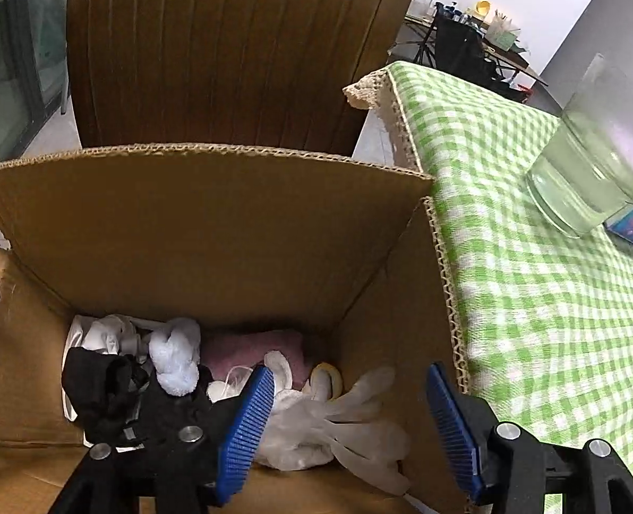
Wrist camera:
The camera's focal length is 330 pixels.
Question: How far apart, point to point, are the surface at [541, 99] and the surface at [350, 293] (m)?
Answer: 3.724 meters

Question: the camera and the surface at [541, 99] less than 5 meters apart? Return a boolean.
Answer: true

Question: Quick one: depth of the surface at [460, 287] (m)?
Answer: 0.127 meters

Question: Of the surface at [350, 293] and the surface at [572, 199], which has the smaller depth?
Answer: the surface at [572, 199]

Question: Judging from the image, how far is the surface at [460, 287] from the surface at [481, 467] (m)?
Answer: 0.082 meters

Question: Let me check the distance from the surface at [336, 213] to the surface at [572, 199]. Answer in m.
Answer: 0.145 meters

